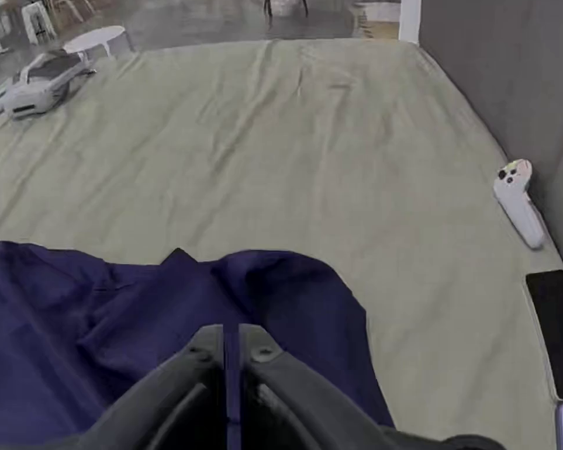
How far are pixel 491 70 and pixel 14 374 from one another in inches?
30.66

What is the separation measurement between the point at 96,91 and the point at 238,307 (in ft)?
2.20

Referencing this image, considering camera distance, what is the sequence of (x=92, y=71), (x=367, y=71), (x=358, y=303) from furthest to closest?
(x=92, y=71) → (x=367, y=71) → (x=358, y=303)

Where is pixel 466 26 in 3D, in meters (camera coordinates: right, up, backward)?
(0.375, 0.363, -0.508)

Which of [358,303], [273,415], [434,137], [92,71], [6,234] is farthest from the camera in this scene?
[92,71]

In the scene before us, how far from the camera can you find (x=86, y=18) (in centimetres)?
358.5

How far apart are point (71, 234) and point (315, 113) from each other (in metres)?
0.43

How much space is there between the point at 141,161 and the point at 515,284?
538 mm

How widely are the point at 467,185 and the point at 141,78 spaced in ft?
2.37

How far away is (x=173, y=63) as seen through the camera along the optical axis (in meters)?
0.74

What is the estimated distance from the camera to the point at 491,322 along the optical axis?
0.30 metres

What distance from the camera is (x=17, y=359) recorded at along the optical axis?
0.817 feet

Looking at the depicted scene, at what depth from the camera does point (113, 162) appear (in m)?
0.48

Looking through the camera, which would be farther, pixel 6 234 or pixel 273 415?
pixel 6 234

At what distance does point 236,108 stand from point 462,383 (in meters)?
0.53

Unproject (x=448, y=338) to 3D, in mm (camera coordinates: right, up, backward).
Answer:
(164, -112, -294)

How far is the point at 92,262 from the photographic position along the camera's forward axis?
0.34 m

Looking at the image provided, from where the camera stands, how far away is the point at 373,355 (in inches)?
11.40

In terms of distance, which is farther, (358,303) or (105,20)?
(105,20)

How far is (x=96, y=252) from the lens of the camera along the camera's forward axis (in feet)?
1.20

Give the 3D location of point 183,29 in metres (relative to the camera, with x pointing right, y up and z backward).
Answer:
(-0.866, 1.802, -2.611)

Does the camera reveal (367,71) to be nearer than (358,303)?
No

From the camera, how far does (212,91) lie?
61.9 centimetres
